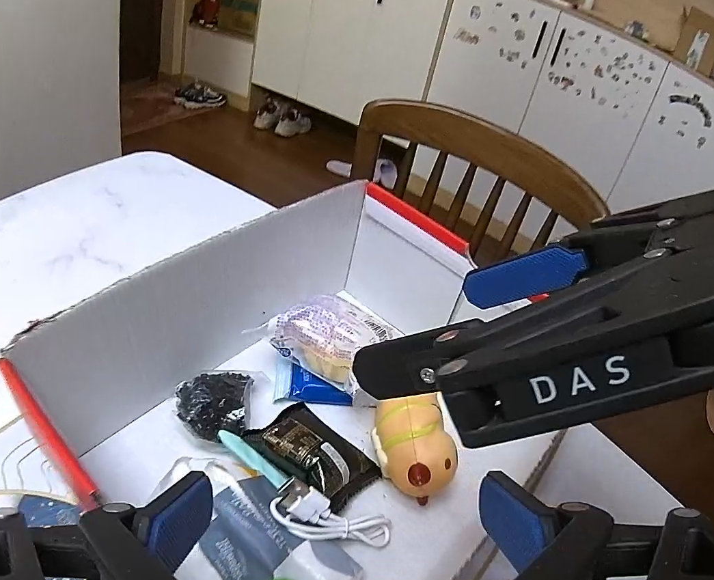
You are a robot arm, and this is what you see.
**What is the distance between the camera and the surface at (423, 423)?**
Approximately 11.5 inches.

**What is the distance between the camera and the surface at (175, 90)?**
Approximately 106.7 inches.

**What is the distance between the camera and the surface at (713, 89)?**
Approximately 50.2 inches.

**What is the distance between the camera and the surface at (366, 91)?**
Approximately 83.6 inches.

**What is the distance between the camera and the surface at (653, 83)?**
Approximately 55.2 inches.

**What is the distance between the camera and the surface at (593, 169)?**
Approximately 65.8 inches.

